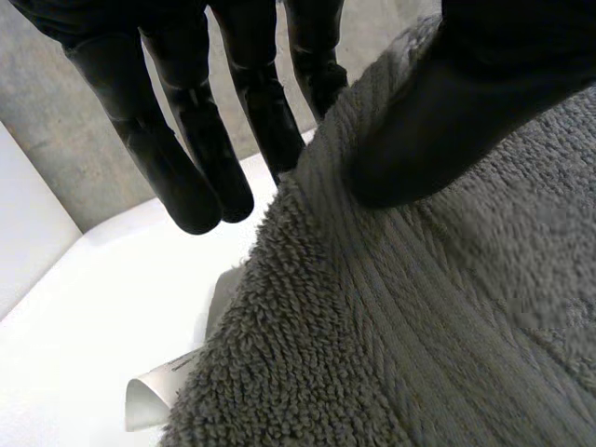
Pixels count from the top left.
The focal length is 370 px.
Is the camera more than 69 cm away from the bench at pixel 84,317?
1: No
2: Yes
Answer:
1: No
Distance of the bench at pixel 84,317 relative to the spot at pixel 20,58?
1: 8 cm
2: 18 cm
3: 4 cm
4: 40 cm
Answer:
4: 40 cm
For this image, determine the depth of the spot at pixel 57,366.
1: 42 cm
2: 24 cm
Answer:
2: 24 cm
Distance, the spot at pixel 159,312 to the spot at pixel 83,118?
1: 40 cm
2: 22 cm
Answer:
1: 40 cm
